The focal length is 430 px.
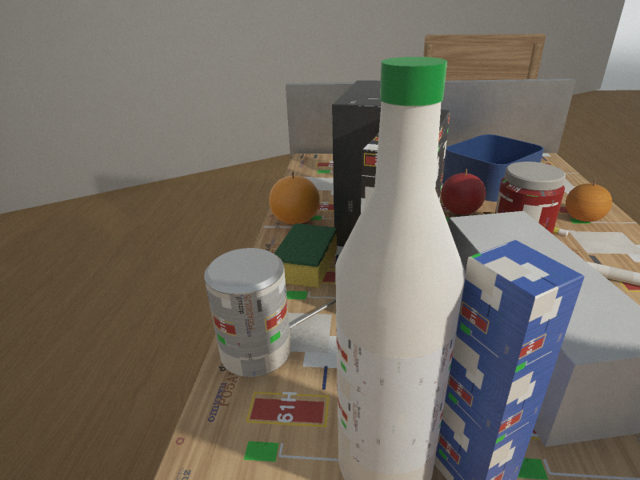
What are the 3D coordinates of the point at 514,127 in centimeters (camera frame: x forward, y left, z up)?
(95.9, -43.1, 25.0)

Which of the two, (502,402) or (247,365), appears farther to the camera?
(247,365)

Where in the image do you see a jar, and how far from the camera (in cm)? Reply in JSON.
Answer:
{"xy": [533, 191], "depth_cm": 56.9}

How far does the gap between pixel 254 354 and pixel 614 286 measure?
1.087ft

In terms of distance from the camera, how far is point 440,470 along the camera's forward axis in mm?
339

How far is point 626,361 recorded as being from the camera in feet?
1.027

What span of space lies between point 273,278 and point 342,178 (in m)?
0.242

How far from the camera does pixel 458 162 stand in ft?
2.570

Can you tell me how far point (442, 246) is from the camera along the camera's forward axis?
0.228 metres

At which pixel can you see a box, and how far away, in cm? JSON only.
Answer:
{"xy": [502, 359], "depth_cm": 24.4}

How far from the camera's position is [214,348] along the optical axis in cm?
46.6

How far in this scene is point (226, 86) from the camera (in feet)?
8.804

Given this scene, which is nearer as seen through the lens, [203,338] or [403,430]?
[403,430]

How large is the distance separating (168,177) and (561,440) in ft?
8.919

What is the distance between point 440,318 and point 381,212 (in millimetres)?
67

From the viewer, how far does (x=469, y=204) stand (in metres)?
0.684

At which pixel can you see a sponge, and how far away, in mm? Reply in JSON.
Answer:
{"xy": [307, 254], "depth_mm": 553}

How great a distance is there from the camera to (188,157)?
275.5cm

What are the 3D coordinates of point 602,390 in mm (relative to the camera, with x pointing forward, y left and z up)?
(326, -214, -113)

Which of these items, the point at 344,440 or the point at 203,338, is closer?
the point at 344,440

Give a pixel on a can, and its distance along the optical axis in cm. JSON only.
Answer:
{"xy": [250, 310], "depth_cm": 38.4}
